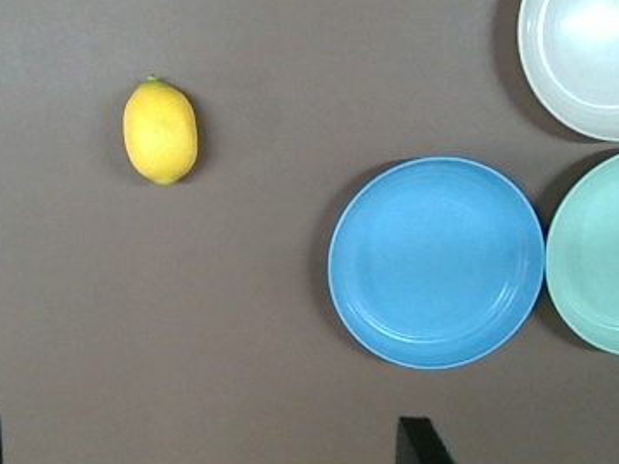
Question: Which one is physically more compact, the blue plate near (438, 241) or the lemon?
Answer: the lemon

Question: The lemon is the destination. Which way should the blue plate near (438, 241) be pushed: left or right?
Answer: left

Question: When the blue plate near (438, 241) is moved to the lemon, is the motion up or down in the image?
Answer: up

